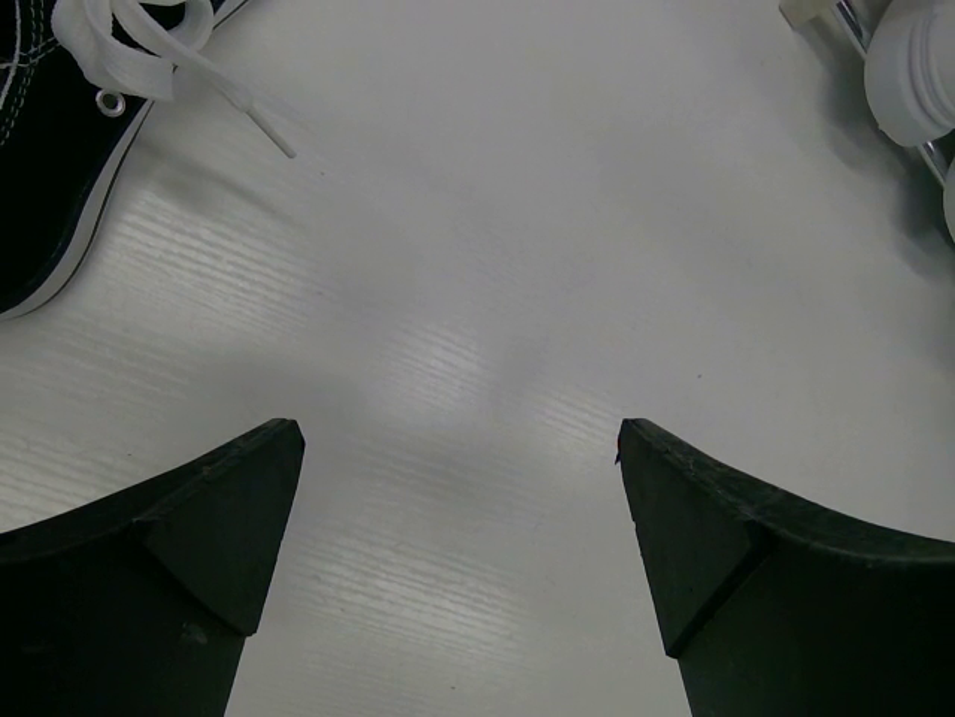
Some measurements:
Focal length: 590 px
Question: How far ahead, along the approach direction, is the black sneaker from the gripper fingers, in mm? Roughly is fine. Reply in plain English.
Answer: Depth-wise, along the approach, the black sneaker lies in front of the fingers by 93 mm.

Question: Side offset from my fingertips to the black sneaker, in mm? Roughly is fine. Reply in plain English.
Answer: Taken left-right from the claw, the black sneaker is located 119 mm to the left.

